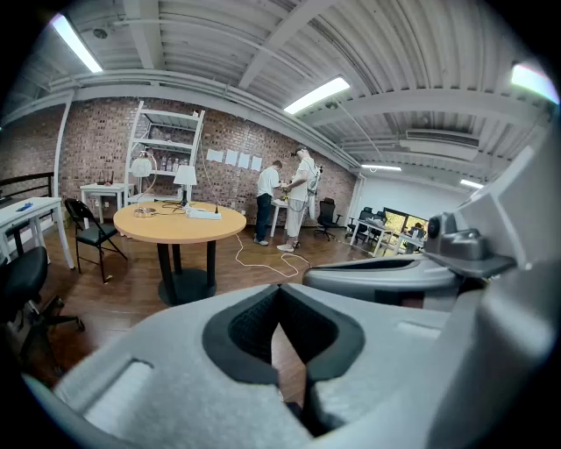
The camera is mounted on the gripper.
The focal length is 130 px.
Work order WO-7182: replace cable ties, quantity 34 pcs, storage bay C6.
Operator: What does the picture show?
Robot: A wide-angle view past a grey gripper shows a workshop-like room with a round wooden-topped table, white shelves, desks, chairs and two people standing near the back wall.
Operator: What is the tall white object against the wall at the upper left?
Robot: It is a white shelving unit.
Operator: how far away is the surface at <356, 228> from the table at <180, 231>
Report lengths in metres.
Robot: roughly 3.8 metres
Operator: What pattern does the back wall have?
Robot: The back wall has a brown brick pattern.
Operator: Estimate the extra distance from the camera to the surface at <271, 137> compared with the table at <180, 231>. Report lengths in metres.
Robot: roughly 2.1 metres
Operator: Which one is more distant from the lens: the surface at <223, 284> or the surface at <341, 238>?
Robot: the surface at <341, 238>
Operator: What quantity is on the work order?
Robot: The work order lists a quantity of 34 pcs.
